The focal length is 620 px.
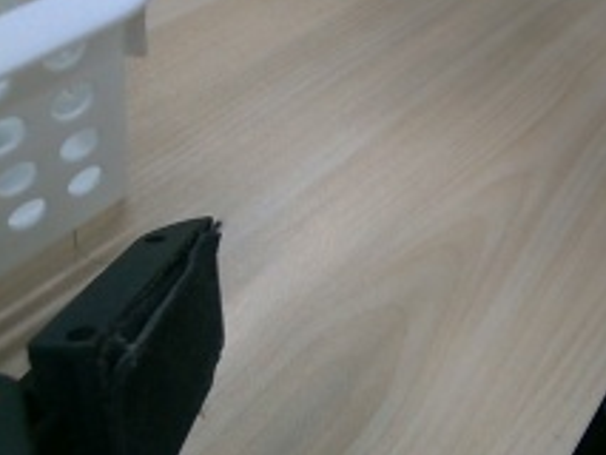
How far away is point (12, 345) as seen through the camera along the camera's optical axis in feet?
0.522

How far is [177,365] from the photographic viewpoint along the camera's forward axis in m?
0.076

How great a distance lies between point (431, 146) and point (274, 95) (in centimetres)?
5.7

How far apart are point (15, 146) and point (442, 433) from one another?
0.402 feet

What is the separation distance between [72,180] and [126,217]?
0.028m

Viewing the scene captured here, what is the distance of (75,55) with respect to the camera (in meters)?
0.124

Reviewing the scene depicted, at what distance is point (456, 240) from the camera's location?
197 mm

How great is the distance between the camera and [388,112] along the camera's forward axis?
220 mm

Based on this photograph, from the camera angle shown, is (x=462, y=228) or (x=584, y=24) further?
(x=584, y=24)

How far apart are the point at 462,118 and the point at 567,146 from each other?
4.4cm

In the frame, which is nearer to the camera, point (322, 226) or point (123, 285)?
point (123, 285)

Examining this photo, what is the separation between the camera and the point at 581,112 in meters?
0.239

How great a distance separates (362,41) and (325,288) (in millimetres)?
108

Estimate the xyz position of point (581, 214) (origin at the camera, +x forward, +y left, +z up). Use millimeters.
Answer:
(211, -101, 4)

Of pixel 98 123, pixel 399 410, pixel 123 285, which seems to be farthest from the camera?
pixel 399 410

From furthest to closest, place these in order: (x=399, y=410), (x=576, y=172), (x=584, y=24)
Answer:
(x=584, y=24)
(x=576, y=172)
(x=399, y=410)

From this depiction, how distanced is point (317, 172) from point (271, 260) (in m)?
0.036

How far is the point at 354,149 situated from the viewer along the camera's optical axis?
20.9 cm

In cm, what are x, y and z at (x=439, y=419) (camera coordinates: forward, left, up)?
(16.6, -3.7, -5.2)

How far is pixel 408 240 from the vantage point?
7.63 inches

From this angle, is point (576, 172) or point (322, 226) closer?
point (322, 226)

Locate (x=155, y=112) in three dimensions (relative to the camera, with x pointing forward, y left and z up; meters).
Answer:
(0.202, 0.046, 0.036)

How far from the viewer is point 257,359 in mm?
167
